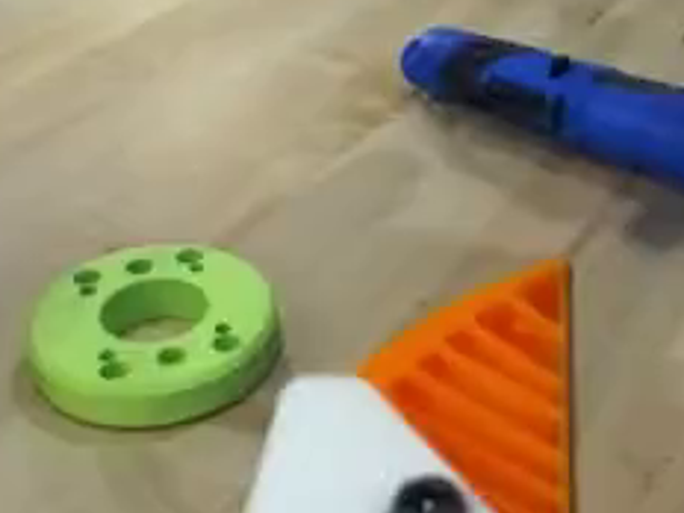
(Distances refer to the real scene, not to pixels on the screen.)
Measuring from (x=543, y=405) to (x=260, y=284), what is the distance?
0.28m

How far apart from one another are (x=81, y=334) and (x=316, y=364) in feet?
0.28

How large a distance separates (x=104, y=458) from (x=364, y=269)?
134 millimetres

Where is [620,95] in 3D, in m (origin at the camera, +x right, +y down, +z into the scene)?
(0.133, -0.078, 0.503)

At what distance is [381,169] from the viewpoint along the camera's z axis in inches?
21.07

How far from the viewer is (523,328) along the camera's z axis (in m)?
0.17

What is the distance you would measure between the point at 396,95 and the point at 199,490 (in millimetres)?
286

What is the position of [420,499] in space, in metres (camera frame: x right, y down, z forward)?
(0.010, 0.030, 0.132)

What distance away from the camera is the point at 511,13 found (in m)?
0.68

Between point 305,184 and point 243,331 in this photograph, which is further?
point 305,184

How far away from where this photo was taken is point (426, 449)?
0.469 ft

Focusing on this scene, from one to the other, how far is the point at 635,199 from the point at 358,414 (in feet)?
1.26

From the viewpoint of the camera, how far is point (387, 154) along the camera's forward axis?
1.789ft

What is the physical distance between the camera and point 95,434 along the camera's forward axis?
0.40 meters

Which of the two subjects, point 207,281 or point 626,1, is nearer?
point 207,281

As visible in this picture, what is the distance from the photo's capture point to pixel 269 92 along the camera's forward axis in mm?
601

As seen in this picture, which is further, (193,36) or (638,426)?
(193,36)

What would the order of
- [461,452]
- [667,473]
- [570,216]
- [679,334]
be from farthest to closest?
[570,216]
[679,334]
[667,473]
[461,452]

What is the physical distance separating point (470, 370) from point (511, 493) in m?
0.03

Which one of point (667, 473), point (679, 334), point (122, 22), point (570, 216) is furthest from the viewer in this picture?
point (122, 22)

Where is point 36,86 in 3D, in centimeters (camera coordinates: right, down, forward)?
(-15.7, -9.0, 61.4)

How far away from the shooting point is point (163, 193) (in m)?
0.53

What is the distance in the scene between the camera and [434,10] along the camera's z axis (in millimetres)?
688
